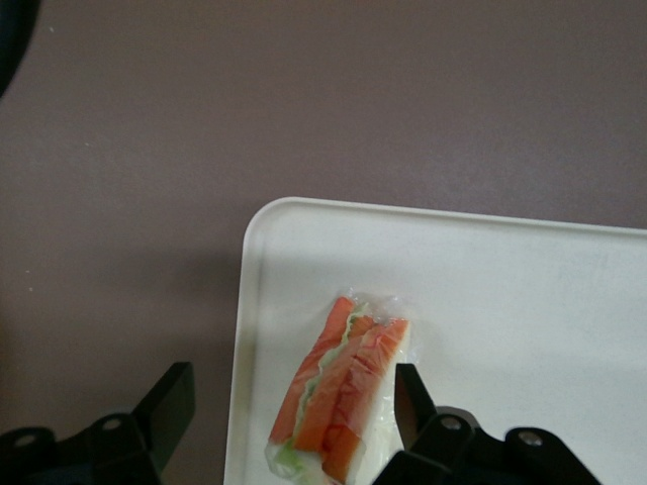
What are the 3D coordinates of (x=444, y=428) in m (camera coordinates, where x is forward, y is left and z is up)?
(0.105, -0.032, -0.049)

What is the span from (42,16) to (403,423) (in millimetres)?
369

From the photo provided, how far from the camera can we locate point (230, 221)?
27.9 cm

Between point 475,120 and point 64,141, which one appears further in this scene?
point 64,141

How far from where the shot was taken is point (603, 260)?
24.5 cm

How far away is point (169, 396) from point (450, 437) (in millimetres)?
88

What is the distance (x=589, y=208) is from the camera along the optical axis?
0.806ft

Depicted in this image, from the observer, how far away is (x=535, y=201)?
9.84 inches

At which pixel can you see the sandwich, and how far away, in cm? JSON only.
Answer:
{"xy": [342, 394], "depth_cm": 19.3}

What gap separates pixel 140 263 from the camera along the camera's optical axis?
290 millimetres

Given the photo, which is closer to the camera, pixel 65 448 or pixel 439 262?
pixel 65 448

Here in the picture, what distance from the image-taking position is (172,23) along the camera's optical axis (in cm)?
27.9

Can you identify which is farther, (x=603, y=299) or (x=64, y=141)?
(x=64, y=141)

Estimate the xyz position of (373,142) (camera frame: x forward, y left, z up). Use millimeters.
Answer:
(263, -32, 70)

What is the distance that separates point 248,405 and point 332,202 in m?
0.157

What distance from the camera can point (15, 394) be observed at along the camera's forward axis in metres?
0.310

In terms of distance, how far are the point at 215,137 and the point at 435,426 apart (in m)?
0.239

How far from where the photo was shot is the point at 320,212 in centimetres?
26.7
